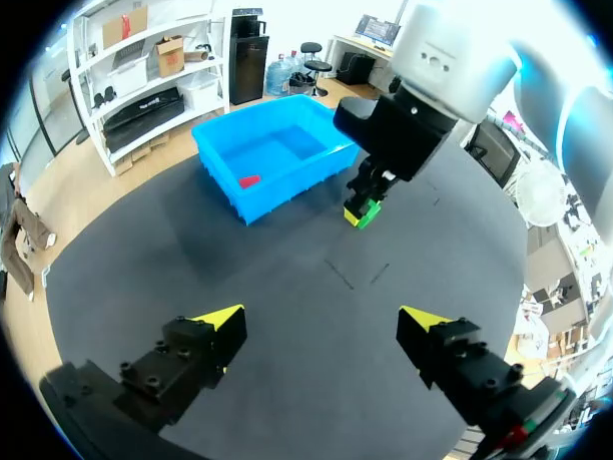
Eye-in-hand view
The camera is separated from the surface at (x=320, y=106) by 13.1 inches.
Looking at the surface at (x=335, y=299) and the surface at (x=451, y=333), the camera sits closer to the surface at (x=451, y=333).
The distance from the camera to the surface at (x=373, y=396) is 7.3 inches.
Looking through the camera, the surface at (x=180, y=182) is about 11.6 inches away.
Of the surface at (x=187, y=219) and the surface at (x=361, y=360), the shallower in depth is the surface at (x=361, y=360).
